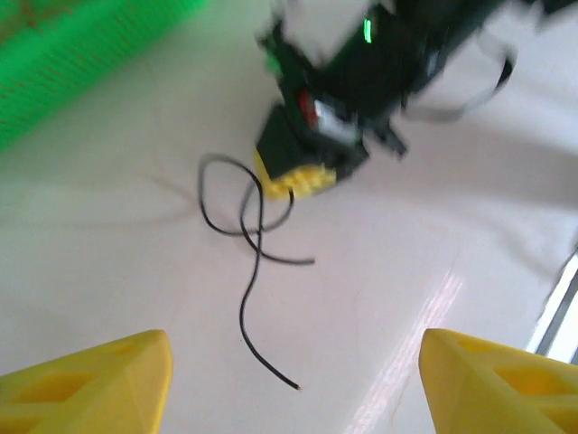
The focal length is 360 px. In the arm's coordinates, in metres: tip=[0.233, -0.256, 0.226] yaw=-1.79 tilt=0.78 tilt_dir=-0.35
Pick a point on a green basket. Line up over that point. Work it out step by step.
Green basket: at (52, 61)
Going straight down, the gripper lands at: (265, 341)
Offset right in the image ≈ -0.155 m
Offset up in the image ≈ 0.188 m
Image right, in the arm's axes = (cos(yaw), sin(yaw)) = (cos(-1.79), sin(-1.79)) = (-0.217, -0.976)
Image up, in the arm's axes = (-sin(yaw), cos(yaw)) = (0.976, -0.217)
Move = offset right × image right + offset up × image up = -0.155 × (-0.217, -0.976) + 0.188 × (0.976, -0.217) = (0.217, 0.110) m
Goal = tip + move = (0.233, -0.256) + (0.217, 0.110) = (0.450, -0.146) m
Distance to move = √(0.217² + 0.110²) = 0.243 m
Lined up before moving (within 0.02 m)? 0.243 ≥ 0.02, so no
